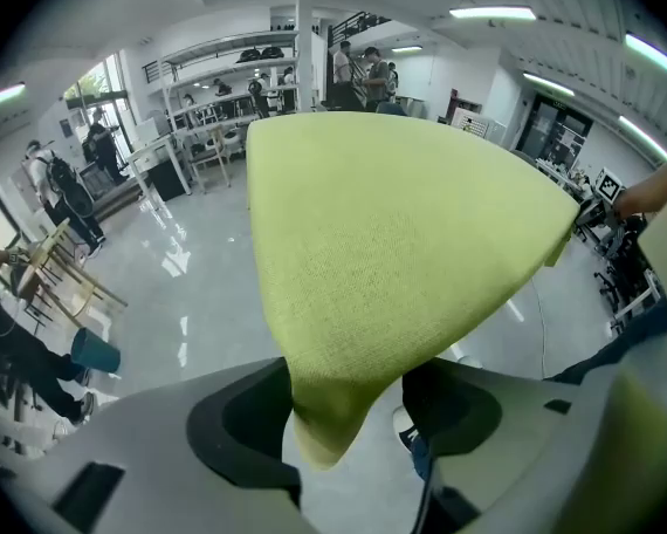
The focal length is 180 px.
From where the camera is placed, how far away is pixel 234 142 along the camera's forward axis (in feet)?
8.59

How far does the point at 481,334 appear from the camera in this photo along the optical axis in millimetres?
967

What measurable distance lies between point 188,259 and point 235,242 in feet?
1.52

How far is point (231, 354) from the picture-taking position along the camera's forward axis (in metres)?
0.91

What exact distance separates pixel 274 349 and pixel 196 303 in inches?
27.71

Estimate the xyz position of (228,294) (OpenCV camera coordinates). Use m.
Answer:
(-0.737, 0.188, 1.158)

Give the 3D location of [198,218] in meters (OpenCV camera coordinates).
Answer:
(-1.523, -0.551, 1.735)

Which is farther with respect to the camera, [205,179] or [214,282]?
[205,179]

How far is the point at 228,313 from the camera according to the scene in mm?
1074

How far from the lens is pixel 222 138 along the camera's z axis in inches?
100.86

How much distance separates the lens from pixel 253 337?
0.98 metres

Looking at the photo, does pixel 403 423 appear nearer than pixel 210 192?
Yes

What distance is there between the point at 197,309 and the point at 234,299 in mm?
299

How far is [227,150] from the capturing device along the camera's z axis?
8.769 ft

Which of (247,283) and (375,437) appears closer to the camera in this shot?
(375,437)

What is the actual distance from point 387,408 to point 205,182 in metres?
3.46

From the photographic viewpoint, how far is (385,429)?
2.389ft

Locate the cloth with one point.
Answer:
(382, 234)
